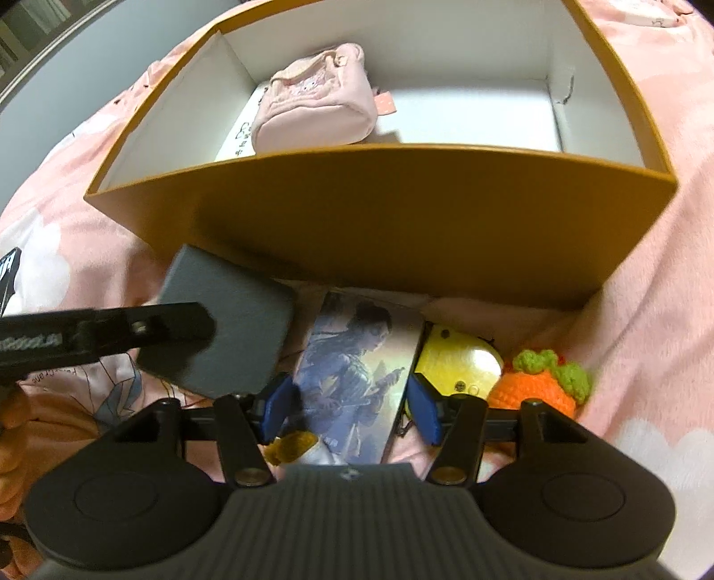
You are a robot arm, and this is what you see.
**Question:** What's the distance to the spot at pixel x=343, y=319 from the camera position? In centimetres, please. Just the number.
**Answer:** 17.6

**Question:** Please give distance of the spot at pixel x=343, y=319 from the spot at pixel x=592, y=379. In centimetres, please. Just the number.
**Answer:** 12.7

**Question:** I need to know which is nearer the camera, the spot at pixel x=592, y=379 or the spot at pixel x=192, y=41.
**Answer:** spot at pixel x=592, y=379

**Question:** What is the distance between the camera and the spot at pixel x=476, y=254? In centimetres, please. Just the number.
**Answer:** 13.3

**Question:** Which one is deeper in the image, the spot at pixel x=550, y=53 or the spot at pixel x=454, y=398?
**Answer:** spot at pixel x=550, y=53

